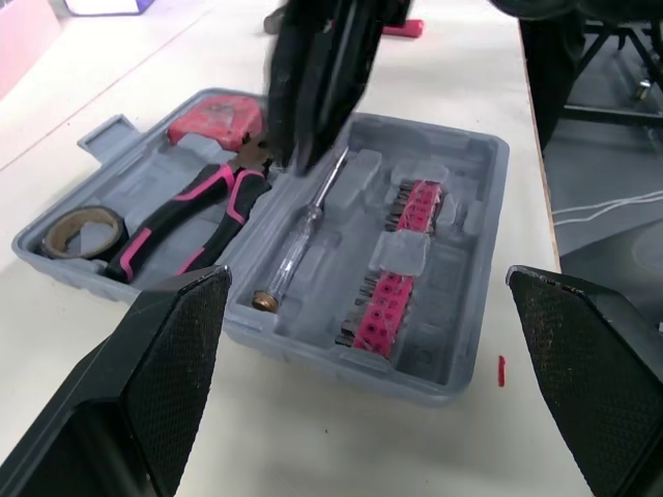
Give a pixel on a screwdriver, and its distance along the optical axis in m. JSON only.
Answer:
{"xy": [301, 232], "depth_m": 0.231}

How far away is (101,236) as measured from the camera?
0.230 m

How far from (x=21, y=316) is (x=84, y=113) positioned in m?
0.221

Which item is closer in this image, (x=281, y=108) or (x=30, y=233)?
(x=281, y=108)

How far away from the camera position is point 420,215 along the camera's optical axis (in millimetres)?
236

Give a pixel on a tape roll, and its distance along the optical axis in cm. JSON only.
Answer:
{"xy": [82, 230], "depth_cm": 23.4}

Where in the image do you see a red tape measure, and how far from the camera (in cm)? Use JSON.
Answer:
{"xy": [213, 118], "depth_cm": 30.4}

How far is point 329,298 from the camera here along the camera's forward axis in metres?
0.204

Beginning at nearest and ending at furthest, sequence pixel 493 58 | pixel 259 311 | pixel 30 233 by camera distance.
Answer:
pixel 259 311 < pixel 30 233 < pixel 493 58

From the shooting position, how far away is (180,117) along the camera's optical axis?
0.311 metres

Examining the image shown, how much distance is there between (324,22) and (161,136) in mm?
195

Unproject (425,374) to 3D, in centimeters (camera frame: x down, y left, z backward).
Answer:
(5.5, -4.1, -17.6)

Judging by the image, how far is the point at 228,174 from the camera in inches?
10.26

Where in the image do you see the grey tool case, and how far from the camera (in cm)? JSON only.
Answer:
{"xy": [488, 268], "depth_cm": 20.9}

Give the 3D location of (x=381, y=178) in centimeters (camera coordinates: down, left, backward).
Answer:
(-4.4, -3.3, -26.6)

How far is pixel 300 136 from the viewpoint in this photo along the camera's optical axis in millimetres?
155

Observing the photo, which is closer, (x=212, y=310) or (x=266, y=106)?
(x=212, y=310)

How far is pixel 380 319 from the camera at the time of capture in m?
0.189

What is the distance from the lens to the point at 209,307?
3.43 inches

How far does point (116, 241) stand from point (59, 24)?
0.422 m

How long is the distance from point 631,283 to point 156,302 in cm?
36.6
